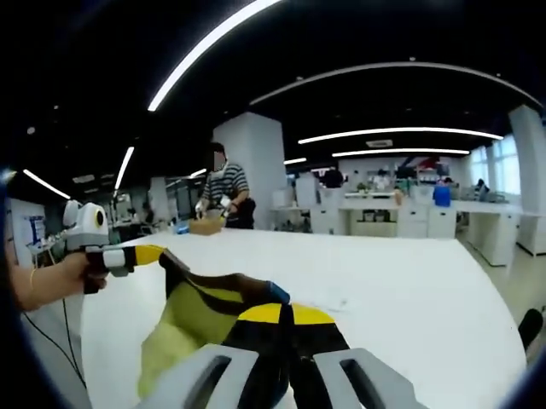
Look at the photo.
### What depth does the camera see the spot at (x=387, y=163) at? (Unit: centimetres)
It's about 467.5 centimetres away.

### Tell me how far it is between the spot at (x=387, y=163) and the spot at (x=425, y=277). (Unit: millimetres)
The distance is about 5457 millimetres.

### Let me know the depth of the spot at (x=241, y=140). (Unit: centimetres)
About 296.4 centimetres.

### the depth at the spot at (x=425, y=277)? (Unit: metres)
Roughly 0.391 metres from the viewpoint.

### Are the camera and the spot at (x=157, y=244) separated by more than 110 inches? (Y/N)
N

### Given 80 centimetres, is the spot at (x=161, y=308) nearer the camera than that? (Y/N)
Y

